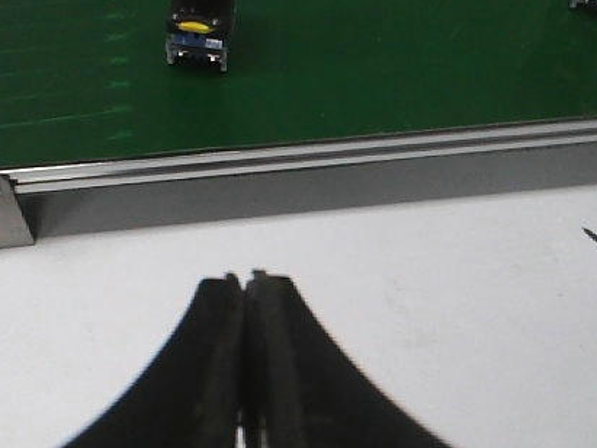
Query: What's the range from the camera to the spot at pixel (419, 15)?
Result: 14.6in
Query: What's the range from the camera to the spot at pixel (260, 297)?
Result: 4.4in
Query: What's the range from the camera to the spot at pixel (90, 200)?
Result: 14.9in
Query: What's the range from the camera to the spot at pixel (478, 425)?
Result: 13.8in
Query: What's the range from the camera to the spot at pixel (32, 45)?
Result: 13.2in
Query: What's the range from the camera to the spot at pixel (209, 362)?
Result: 3.6in
